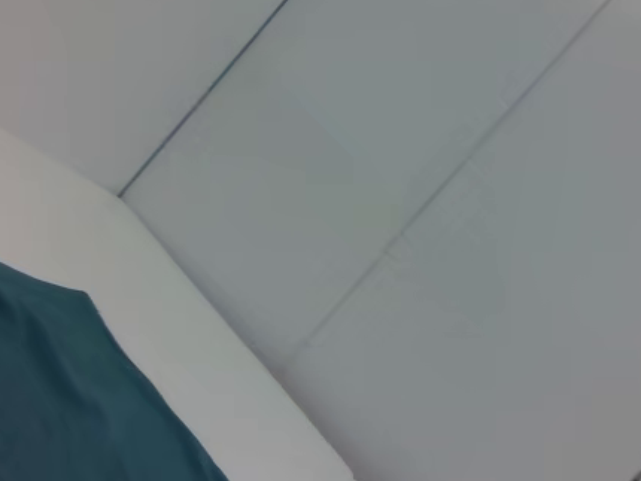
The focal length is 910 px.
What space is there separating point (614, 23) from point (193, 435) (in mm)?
712

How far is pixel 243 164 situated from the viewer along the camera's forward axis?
4.115 feet

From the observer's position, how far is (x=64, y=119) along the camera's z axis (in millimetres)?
1189

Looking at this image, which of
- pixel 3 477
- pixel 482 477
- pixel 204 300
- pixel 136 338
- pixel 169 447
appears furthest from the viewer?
pixel 204 300

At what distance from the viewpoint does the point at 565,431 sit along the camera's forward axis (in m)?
0.962

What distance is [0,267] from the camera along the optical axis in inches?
27.63

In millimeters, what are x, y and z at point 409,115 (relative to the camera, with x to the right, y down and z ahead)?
(113, -161, 1165)

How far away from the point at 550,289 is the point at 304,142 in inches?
15.41

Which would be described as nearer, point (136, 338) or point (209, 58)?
point (136, 338)

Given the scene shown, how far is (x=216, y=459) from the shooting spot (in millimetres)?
713

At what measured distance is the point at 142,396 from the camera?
696 millimetres

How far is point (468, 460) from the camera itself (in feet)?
3.266

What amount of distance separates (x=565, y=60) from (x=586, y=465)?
0.470 m

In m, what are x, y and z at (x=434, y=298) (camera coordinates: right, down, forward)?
(0.134, 0.069, 1.073)

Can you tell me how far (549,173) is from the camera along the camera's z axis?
41.76 inches

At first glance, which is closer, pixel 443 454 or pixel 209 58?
pixel 443 454

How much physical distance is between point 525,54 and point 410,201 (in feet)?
0.743

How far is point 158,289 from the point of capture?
1.024m

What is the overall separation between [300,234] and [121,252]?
24.8 cm

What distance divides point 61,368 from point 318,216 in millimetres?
600

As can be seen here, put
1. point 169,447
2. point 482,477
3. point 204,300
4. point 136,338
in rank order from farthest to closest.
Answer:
point 204,300
point 482,477
point 136,338
point 169,447

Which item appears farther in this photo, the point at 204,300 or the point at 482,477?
the point at 204,300

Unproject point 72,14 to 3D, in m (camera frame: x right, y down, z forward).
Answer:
(-0.306, -0.280, 1.116)
